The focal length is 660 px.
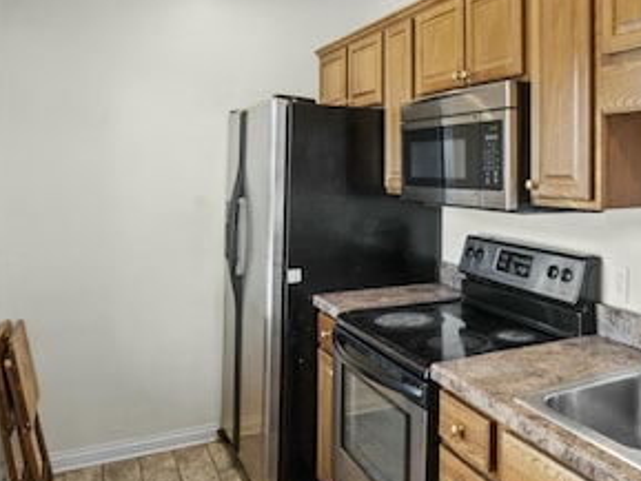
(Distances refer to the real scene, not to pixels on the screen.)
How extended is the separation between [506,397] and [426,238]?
5.29ft

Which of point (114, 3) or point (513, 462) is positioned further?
point (114, 3)

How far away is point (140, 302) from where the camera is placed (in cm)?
372

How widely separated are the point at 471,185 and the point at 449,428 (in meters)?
0.82

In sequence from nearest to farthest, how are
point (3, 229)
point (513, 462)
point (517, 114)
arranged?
point (513, 462), point (517, 114), point (3, 229)

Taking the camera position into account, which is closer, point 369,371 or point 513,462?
point 513,462

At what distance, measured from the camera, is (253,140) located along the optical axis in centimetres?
317

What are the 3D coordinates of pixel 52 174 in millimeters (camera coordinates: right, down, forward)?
(-1270, -343, 3541)

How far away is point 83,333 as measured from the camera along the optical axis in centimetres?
367

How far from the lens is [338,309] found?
8.98ft

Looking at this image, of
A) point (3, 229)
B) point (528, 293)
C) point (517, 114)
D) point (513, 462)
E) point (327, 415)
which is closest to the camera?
point (513, 462)

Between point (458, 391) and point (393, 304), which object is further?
point (393, 304)

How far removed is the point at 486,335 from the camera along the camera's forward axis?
2.27 m

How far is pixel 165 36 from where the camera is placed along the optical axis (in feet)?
12.0

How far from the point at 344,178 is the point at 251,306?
753mm

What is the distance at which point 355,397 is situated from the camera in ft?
8.18

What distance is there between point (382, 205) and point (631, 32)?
1.65 metres

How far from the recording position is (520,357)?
78.1 inches

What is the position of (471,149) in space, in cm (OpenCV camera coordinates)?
(53, -32, 223)

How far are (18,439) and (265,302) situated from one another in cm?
122

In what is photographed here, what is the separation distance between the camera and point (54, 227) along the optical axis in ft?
11.7

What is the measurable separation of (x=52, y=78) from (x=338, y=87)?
138 cm

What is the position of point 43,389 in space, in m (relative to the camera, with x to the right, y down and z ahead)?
(-1.32, 0.72, 3.66)
